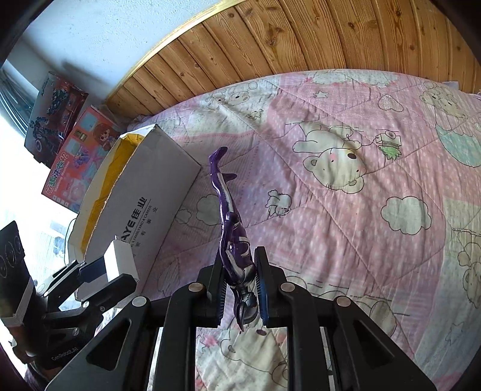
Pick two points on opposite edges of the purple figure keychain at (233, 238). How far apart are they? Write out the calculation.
Actual size ≈ 1.6 cm
Edges: (220, 241), (246, 236)
Size in the image = sqrt((246 - 220)^2 + (241 - 236)^2) = 26 px
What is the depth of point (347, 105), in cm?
23.3
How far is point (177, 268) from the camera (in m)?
0.252
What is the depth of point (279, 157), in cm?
25.0
